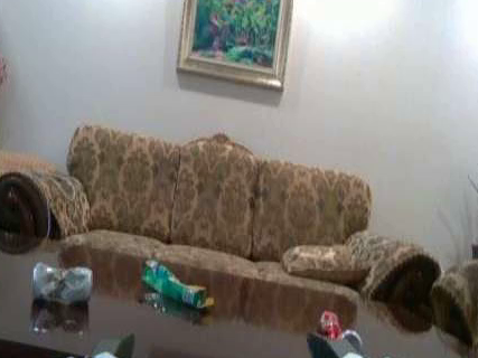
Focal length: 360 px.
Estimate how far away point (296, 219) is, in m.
2.366
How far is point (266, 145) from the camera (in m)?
2.721
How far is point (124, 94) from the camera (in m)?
2.732
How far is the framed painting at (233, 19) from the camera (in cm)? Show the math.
True size ≈ 79.5 cm
Opposite edges: (183, 14), (290, 26)
Apparent size = √((290 − 183)² + (26 − 14)²) = 108 px
Distance = focal length × true size ÷ apparent size = 360 × 79.5 ÷ 108 = 265.0 cm
